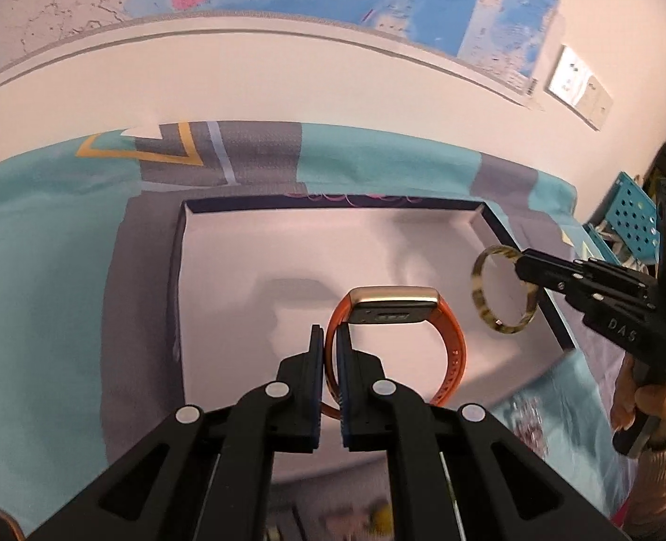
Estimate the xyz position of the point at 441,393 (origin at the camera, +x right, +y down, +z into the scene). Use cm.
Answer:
(5.1, 5.8, 12.0)

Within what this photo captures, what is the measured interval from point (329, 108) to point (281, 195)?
0.421 feet

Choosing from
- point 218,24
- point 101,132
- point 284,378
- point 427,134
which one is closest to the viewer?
point 284,378

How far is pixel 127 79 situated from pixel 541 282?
0.38 meters

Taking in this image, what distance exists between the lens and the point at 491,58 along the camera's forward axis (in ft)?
0.78

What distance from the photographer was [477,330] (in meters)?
0.21

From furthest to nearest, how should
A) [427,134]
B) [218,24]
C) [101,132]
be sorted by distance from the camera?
1. [427,134]
2. [101,132]
3. [218,24]

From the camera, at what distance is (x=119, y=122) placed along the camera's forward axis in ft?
0.67

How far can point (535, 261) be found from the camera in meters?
0.16

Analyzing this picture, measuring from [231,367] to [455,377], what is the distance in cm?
12.1

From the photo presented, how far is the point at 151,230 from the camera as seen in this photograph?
19.7cm

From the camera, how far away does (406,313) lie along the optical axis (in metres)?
0.13

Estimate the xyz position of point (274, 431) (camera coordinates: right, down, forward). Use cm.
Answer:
(-1.5, 4.2, 6.7)

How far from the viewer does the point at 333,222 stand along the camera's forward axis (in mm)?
242

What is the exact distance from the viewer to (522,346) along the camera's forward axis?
214 millimetres

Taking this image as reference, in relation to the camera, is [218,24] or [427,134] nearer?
[218,24]

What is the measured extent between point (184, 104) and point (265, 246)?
0.17 meters

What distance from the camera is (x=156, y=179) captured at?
0.819 feet

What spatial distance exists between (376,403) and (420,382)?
11.7 cm

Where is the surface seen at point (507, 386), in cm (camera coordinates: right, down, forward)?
(13.9, 9.4, 18.6)

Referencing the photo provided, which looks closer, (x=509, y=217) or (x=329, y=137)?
(x=329, y=137)

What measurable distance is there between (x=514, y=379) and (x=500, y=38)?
1.207 ft

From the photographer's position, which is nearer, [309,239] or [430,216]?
[309,239]
